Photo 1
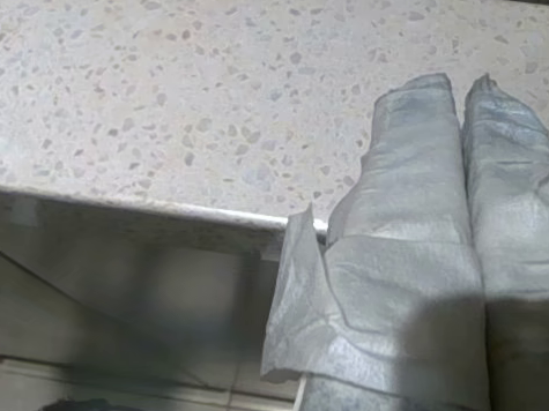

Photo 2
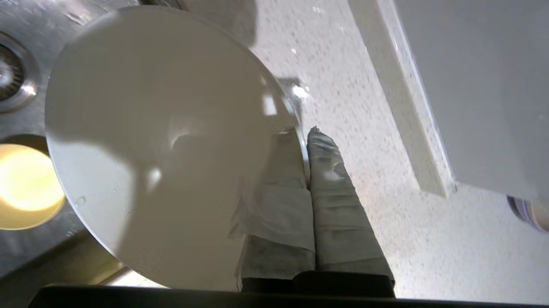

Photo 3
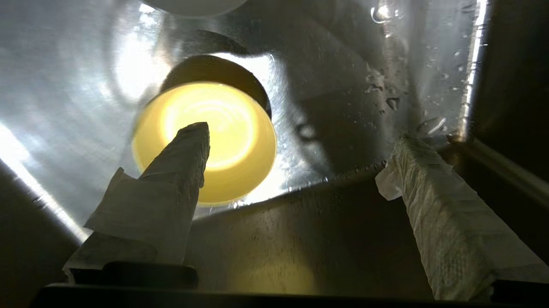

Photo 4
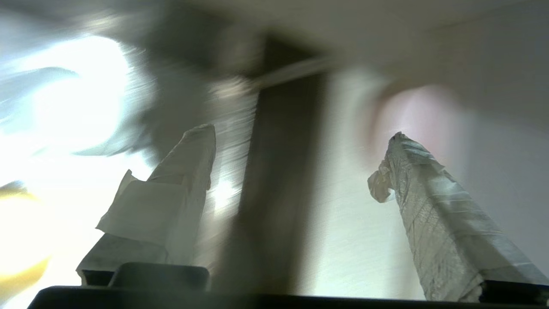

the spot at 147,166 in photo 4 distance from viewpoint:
421 millimeters
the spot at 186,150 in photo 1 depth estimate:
262 millimeters
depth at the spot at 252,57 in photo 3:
263 millimeters
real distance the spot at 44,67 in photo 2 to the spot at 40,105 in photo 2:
59 millimeters
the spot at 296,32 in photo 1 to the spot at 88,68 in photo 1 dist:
76 millimeters
